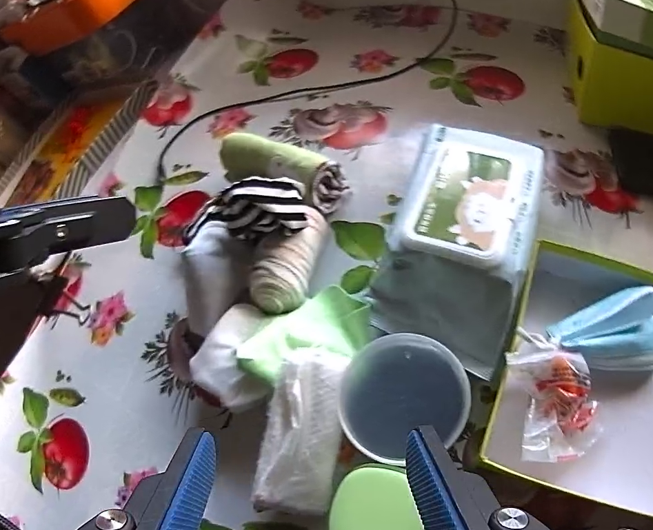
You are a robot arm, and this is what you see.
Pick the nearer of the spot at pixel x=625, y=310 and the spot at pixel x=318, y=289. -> the spot at pixel x=625, y=310
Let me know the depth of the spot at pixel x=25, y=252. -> 9.9 cm
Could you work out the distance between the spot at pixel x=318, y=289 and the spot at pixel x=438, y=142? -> 14.2 cm
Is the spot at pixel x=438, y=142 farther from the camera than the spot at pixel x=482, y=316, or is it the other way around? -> the spot at pixel x=438, y=142
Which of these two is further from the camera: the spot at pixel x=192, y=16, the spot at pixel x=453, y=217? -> the spot at pixel x=192, y=16
